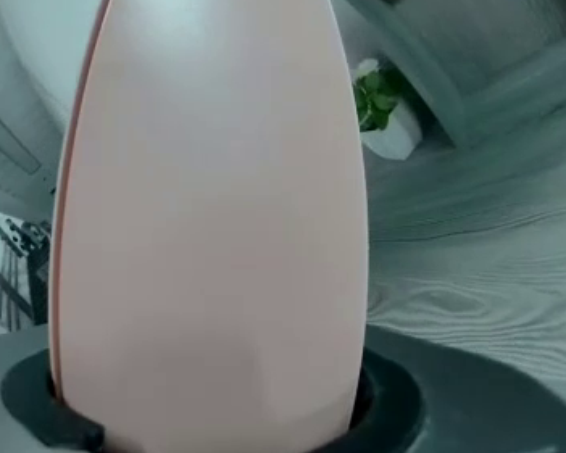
[INFO] point (7, 131) distance from lens: 1.06 meters
[INFO] depth of point (10, 134): 1.12 meters
[INFO] range to point (432, 158): 0.32 meters
[INFO] point (39, 176) depth value: 2.31 meters
[INFO] point (42, 136) z-depth: 1.86 meters
[INFO] point (26, 302) distance from viewpoint: 2.74 meters
[INFO] line length point (24, 278) to point (10, 134): 4.04 meters
